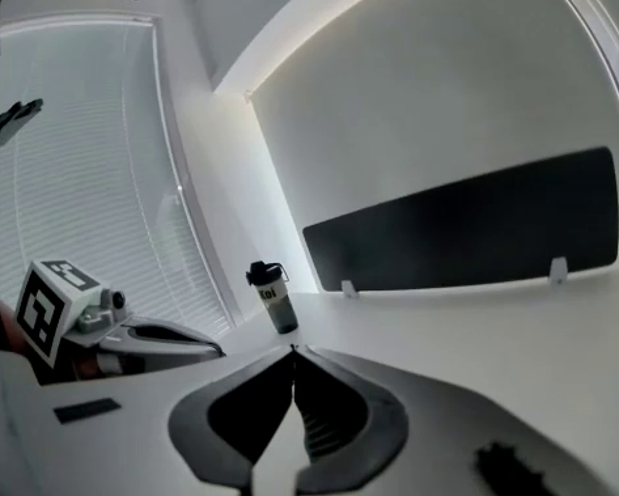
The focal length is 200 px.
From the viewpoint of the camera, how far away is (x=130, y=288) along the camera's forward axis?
475 millimetres

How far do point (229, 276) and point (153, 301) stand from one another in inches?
10.97

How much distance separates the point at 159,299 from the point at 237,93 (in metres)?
0.987

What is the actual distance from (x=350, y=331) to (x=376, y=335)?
6.8 centimetres

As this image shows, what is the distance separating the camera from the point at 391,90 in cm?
49.9

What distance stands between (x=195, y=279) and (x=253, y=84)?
0.928 metres

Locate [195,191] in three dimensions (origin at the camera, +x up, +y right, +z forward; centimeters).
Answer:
(20.9, -41.9, 64.9)

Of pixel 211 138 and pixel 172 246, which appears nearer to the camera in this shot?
pixel 172 246

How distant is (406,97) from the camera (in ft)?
1.590

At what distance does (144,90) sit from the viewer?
1.722 feet

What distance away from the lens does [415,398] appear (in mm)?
52

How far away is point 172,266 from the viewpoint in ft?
1.903

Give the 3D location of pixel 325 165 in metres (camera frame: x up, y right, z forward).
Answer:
(0.315, 0.062, 0.723)

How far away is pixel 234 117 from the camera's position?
794mm

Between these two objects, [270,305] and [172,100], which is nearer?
[270,305]

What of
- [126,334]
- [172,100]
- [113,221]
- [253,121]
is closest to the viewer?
[126,334]

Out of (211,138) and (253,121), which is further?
(253,121)

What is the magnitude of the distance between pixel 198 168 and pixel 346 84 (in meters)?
0.624

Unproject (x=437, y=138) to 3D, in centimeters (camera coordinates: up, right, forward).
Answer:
(31.6, 37.6, 47.9)

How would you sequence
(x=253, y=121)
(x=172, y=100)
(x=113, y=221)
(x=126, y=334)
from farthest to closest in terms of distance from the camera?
(x=253, y=121) → (x=172, y=100) → (x=113, y=221) → (x=126, y=334)

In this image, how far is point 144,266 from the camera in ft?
1.696

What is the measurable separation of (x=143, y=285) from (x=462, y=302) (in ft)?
2.880

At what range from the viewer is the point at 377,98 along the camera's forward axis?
0.533 meters
